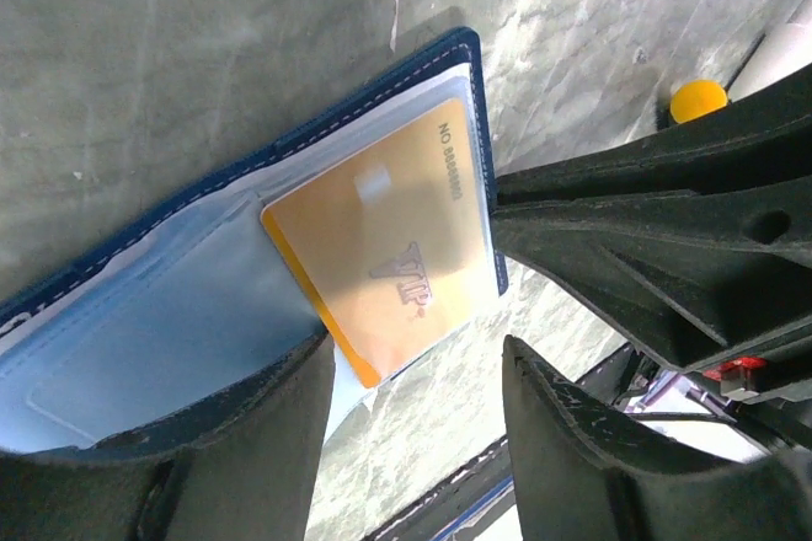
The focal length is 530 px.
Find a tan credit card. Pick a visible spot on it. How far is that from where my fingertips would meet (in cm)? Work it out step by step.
Where the fingertips would meet: pixel (417, 344), depth ≈ 14.9 cm
Tan credit card: pixel (377, 229), depth ≈ 14.1 cm
Ahead = object depth − fingertip depth = 14.1 − 14.9 = -0.8 cm
Right of the fingertips ≈ -1.0 cm
Down from the fingertips ≈ -3.1 cm
Straight-line distance = √(ahead² + right² + down²) = √((-0.8)² + (-1.0)² + (-3.1)²) = 3.4 cm
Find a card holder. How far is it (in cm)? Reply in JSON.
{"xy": [177, 309], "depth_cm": 11.7}
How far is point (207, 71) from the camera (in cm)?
9.8
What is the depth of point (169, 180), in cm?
10.5
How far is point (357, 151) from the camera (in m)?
0.125
